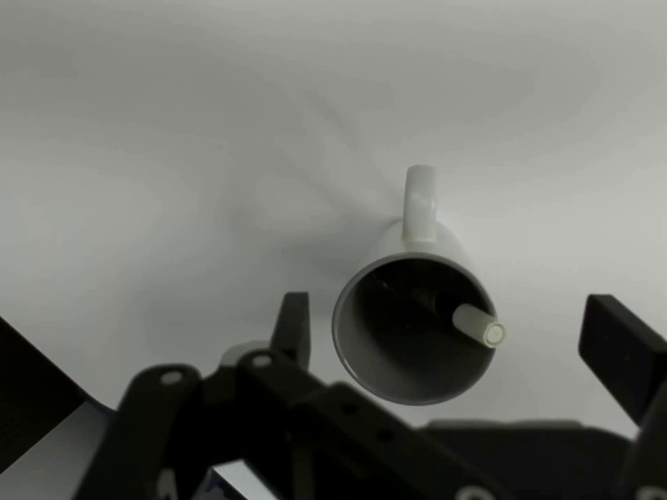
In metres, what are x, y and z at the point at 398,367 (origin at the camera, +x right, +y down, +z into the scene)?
(0.038, 0.068, 0.293)

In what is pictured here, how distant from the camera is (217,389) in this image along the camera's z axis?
0.114 m

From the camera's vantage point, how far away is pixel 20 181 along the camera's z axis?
420mm

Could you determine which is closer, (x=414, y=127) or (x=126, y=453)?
(x=126, y=453)

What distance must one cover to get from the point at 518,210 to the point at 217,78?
0.771 feet

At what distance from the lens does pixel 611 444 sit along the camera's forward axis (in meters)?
0.090

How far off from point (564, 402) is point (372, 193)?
0.222 meters

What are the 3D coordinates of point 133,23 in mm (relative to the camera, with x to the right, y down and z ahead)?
(-142, -161, 370)

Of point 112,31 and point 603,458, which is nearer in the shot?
point 603,458

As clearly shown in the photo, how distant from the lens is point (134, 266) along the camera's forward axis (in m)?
0.423

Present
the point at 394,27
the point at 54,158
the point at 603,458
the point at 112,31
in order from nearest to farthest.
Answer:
the point at 603,458
the point at 394,27
the point at 112,31
the point at 54,158

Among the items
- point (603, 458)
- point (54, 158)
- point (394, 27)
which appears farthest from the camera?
point (54, 158)

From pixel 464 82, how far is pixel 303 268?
0.178 metres

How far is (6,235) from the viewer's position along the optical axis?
0.436 meters

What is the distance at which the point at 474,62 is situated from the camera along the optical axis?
336 millimetres

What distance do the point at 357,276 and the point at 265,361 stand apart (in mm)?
145

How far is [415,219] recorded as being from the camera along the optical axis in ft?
0.895

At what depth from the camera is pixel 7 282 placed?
44.9cm

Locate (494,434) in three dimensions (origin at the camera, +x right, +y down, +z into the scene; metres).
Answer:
(0.030, 0.034, 0.093)

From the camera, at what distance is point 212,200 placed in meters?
0.395

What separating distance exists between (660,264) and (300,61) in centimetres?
28.9

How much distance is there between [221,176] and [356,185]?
10.3 cm

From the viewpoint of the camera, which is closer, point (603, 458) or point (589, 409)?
point (603, 458)
